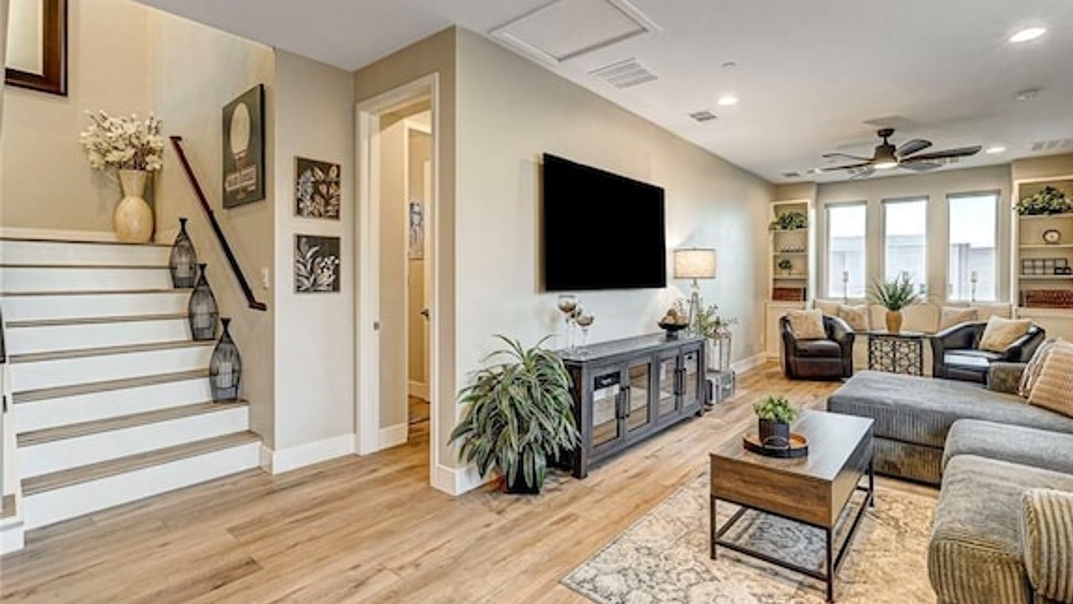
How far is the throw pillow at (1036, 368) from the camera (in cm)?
317.0
